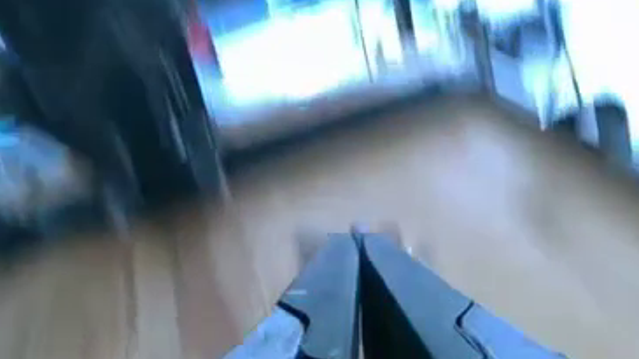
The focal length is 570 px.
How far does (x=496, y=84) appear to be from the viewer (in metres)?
0.63

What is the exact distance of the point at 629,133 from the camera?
1.635 ft

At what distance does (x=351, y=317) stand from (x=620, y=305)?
0.35 metres

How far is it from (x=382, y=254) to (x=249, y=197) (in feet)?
1.58

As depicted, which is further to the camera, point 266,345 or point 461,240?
point 461,240

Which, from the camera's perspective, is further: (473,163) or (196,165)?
(196,165)

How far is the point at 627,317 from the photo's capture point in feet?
1.17

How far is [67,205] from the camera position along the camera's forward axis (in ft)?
1.91

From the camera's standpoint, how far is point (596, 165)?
49.1cm

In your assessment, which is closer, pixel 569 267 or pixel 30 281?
pixel 569 267

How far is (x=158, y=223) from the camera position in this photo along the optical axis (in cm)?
56.2

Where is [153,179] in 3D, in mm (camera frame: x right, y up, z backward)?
(-167, 0, -567)

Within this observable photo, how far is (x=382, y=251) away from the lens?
0.319 feet

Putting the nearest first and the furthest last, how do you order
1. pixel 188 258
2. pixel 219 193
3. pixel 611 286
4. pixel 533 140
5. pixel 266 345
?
1. pixel 266 345
2. pixel 611 286
3. pixel 188 258
4. pixel 533 140
5. pixel 219 193

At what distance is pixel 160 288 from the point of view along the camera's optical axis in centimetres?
47.7

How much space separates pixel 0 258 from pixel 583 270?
53.1 centimetres

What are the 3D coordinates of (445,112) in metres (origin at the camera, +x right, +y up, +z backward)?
(0.138, 0.073, -0.626)

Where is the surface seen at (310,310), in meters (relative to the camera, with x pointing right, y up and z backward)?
(-0.001, -0.017, -0.073)

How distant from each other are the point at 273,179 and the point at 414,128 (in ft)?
0.52

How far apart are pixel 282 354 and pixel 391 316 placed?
2.1cm

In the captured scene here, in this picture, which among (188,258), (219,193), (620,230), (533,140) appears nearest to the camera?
(620,230)

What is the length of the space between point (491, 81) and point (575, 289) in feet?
1.02

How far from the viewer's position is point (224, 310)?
439 mm
